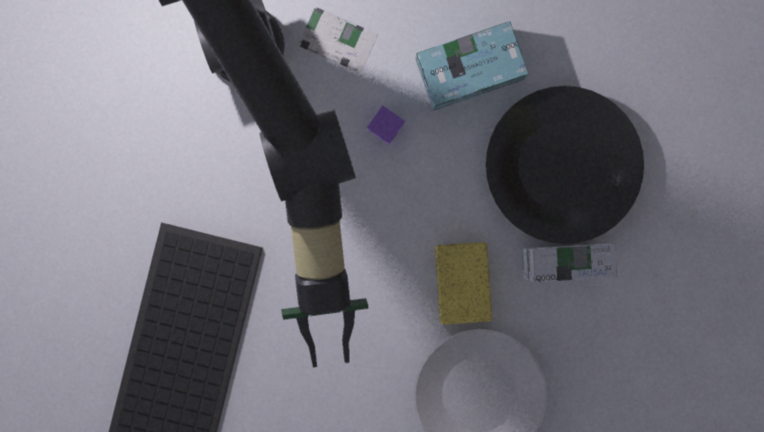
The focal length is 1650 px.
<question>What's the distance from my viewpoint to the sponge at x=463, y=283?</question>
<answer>The estimated depth of the sponge at x=463, y=283 from the camera is 2.03 m.</answer>
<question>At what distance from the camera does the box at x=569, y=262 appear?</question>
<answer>From the viewpoint of this photo, the box at x=569, y=262 is 1.89 m away.</answer>
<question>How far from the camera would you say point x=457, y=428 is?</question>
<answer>Point x=457, y=428 sits 2.05 m from the camera.</answer>
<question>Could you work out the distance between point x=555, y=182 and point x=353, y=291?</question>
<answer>The real-world distance between point x=555, y=182 and point x=353, y=291 is approximately 0.29 m.</answer>
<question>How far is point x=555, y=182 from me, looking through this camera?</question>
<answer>Point x=555, y=182 has a depth from the camera of 2.06 m.</answer>
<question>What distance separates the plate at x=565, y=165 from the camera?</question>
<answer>Relative to the camera, the plate at x=565, y=165 sits at a depth of 2.06 m.</answer>
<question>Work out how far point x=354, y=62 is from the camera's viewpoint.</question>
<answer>The camera sees point x=354, y=62 at a depth of 2.06 m.</answer>
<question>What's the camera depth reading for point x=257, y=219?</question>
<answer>Along the camera's viewing axis, point x=257, y=219 is 2.06 m out.</answer>
